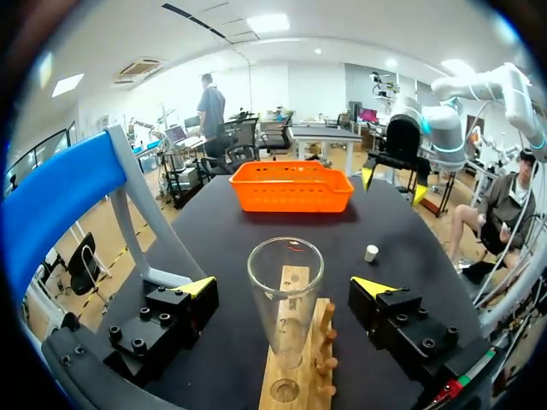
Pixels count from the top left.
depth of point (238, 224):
0.42 metres
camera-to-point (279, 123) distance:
3.40 metres
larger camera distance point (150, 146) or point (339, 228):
Point (150, 146)
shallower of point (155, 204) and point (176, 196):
Point (155, 204)
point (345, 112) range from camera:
4.34 metres
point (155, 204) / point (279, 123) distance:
3.72 metres
